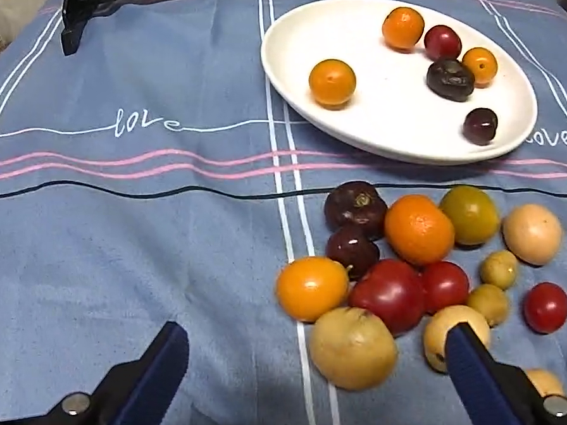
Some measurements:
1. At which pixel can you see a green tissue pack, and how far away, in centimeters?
There isn't a green tissue pack in this view.
2. From the camera, how far is the white oval plate at pixel 384,100? Give it in centimeters.
It's about 32.1 cm away.
3. Does the yellow fruit at pixel 354,349 have a width larger than 2.4 cm? Write 1 for yes and 0 for no.
1
